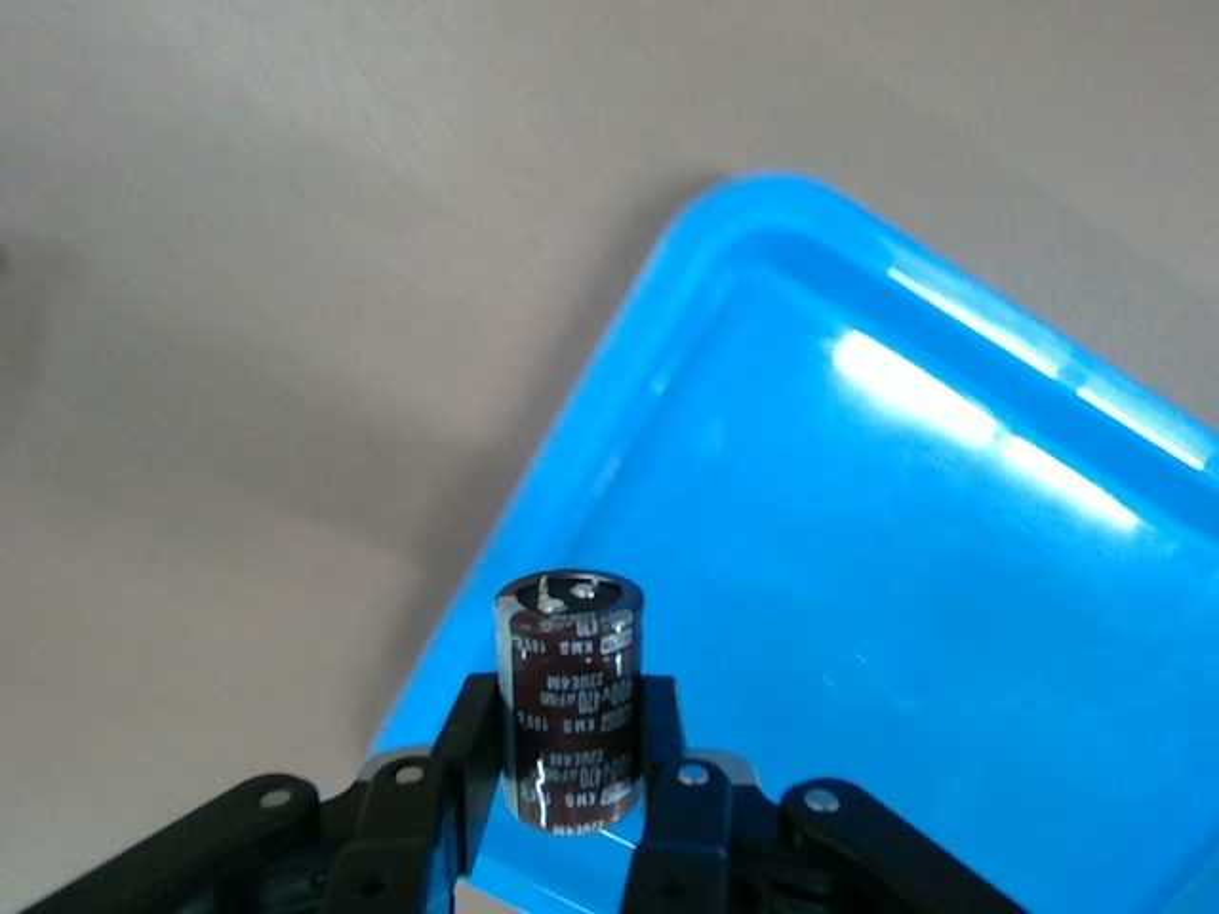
How far does the electrolytic capacitor at column 570, row 667 extend at its longest?
Answer: Around 0.052 metres.
Can you tell how far the tray at column 915, row 572 is from the camera?
Answer: Around 0.262 metres.
The electrolytic capacitor at column 570, row 667 — how wide is it in reality?
Answer: Around 0.027 metres.
So how far away from us is the electrolytic capacitor at column 570, row 667 in this picture?
Answer: Around 0.137 metres.
